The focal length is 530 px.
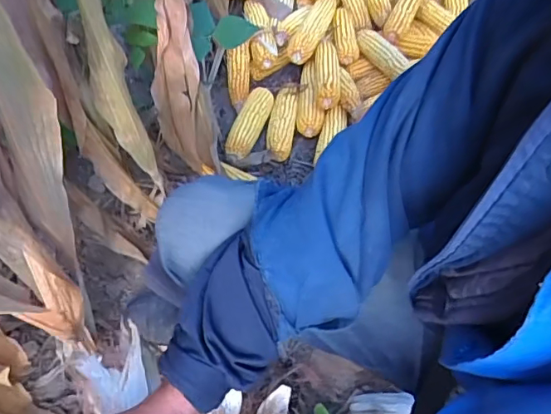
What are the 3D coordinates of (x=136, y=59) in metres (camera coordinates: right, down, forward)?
(-0.231, -0.245, 0.873)

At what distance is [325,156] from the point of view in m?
0.406

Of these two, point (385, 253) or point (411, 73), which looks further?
point (385, 253)

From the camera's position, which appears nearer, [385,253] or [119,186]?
[385,253]

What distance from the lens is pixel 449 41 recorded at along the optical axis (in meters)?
0.335

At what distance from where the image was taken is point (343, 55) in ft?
4.026

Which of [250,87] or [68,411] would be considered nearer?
[68,411]

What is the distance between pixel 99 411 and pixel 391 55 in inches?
38.55

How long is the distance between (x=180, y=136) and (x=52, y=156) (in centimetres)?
46.2

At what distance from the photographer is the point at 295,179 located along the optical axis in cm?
111.5

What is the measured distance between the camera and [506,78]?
0.269 meters

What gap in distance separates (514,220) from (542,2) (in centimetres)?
10.2

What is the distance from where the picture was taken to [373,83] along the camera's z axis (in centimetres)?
120.8

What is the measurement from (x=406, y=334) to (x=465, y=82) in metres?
0.282

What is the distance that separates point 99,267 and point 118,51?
1.488ft

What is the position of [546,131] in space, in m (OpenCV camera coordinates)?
(0.115, -0.032, 0.223)

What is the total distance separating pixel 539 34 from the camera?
244 millimetres

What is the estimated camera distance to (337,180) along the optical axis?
1.315ft

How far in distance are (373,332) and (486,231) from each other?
29.4 centimetres

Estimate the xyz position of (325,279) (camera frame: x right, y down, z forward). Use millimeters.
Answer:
(39, 56, 404)

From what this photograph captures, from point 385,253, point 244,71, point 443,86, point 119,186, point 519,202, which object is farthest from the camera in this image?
point 244,71

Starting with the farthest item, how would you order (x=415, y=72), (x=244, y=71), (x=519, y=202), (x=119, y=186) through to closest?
(x=244, y=71) → (x=119, y=186) → (x=415, y=72) → (x=519, y=202)

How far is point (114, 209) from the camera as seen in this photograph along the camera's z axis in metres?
0.997
